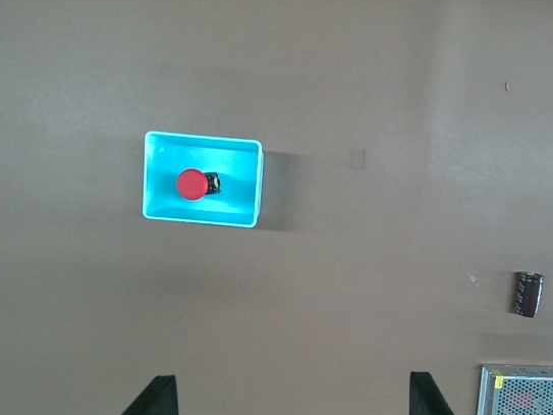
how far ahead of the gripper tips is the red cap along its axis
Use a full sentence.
Depth-wise, along the approach, the red cap lies in front of the fingers by 12.8 inches.
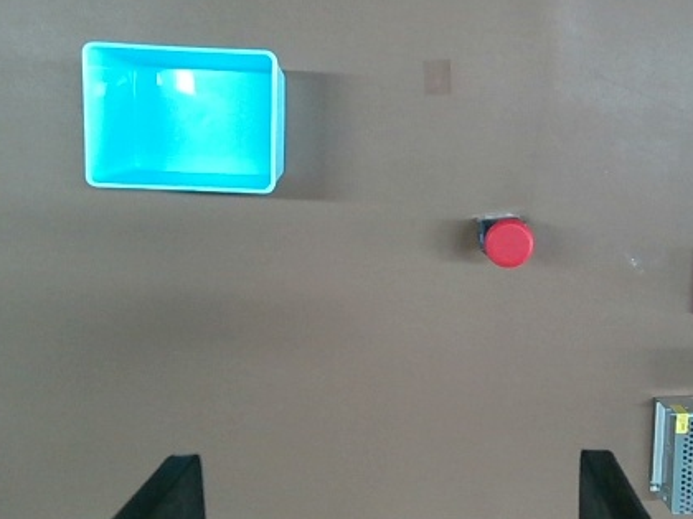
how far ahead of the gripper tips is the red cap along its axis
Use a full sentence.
Depth-wise, along the approach, the red cap lies in front of the fingers by 13.5 inches.
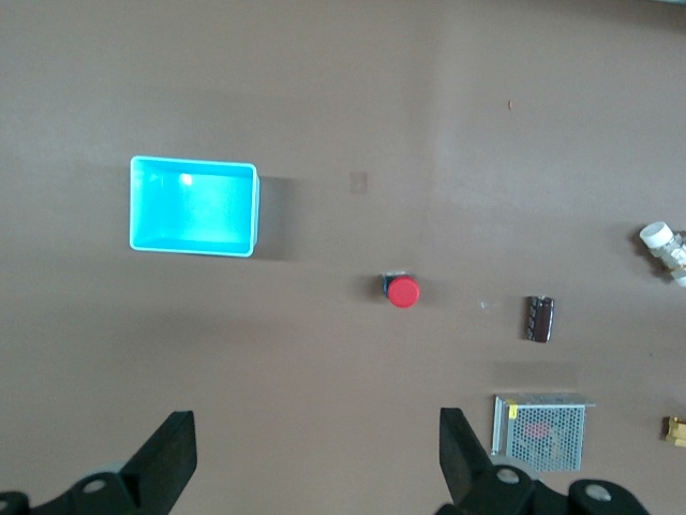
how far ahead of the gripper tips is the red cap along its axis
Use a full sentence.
Depth-wise, along the approach, the red cap lies in front of the fingers by 13.5 inches.
